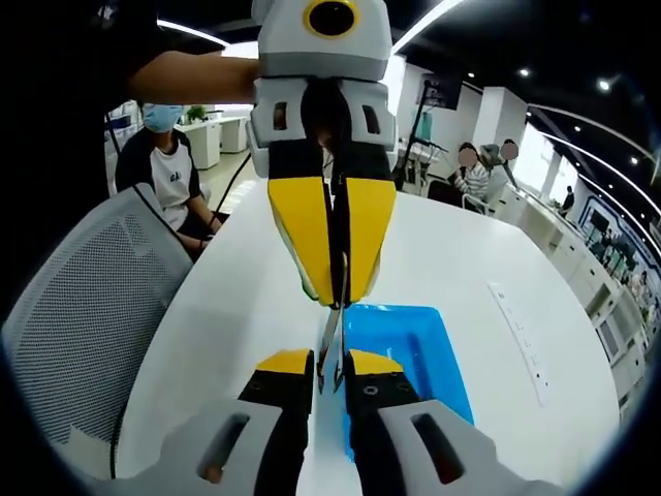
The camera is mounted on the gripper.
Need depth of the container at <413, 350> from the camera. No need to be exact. 25 cm
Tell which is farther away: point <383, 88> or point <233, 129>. point <233, 129>
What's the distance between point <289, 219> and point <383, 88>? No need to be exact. 11 cm
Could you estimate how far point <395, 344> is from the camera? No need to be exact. 25 cm
